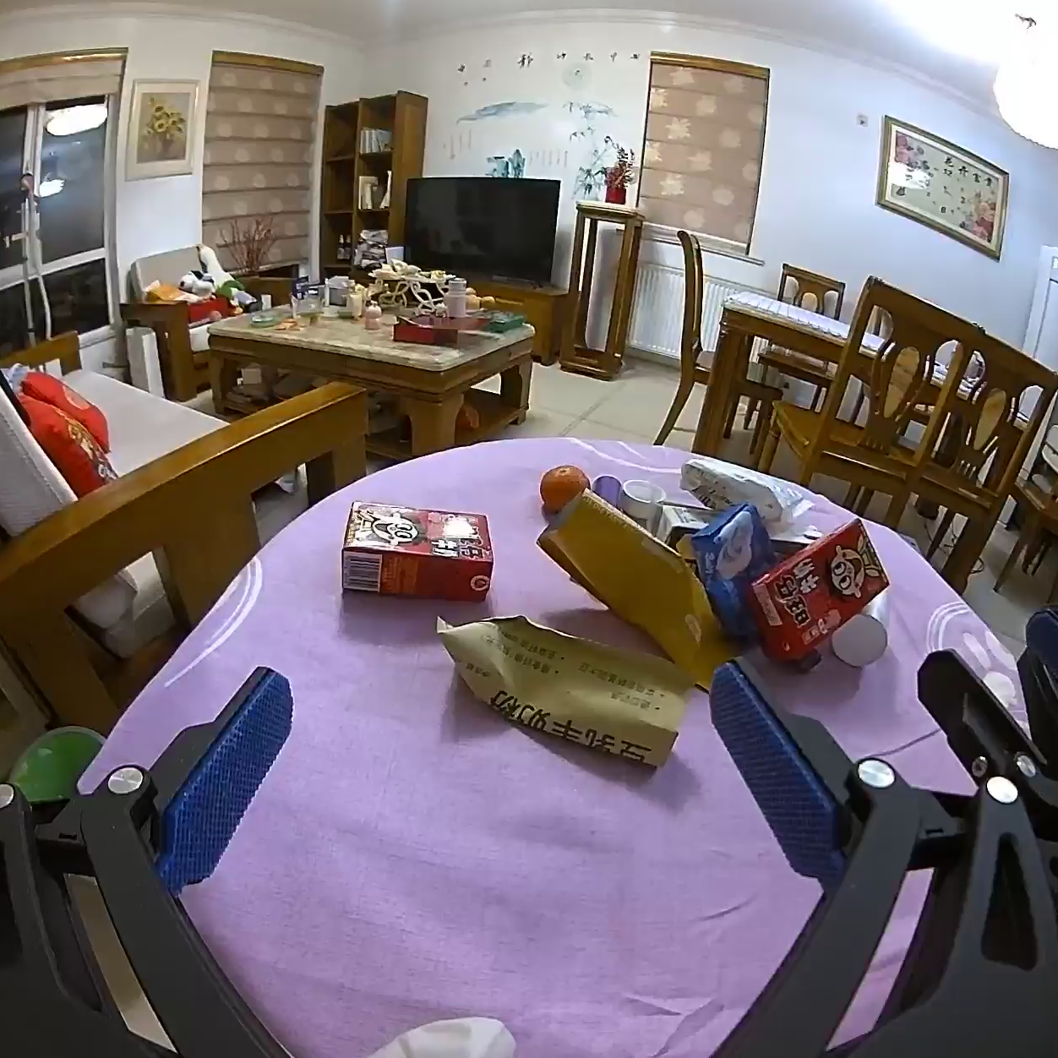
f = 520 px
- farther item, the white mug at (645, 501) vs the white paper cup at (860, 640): the white mug
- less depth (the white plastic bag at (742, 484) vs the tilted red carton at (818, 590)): the tilted red carton
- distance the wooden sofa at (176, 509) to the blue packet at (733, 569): 0.80 meters
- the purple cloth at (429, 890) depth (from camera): 0.17 meters
